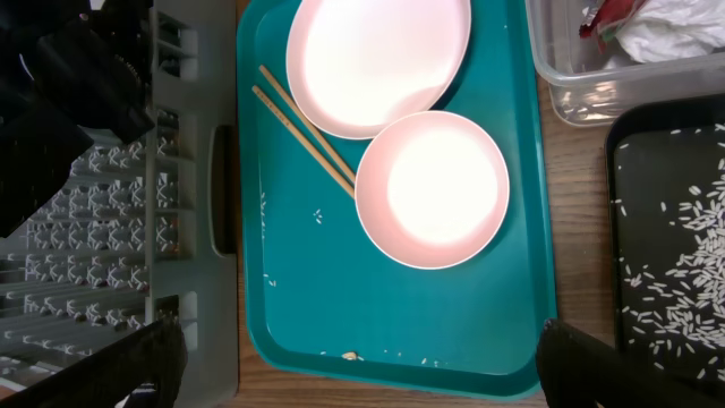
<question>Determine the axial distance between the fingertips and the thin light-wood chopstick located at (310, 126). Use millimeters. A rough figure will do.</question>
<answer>310 millimetres</answer>
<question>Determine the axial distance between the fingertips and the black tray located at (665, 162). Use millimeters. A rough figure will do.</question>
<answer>169 millimetres</answer>
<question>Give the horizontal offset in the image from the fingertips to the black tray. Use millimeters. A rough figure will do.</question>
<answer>right by 209 millimetres</answer>
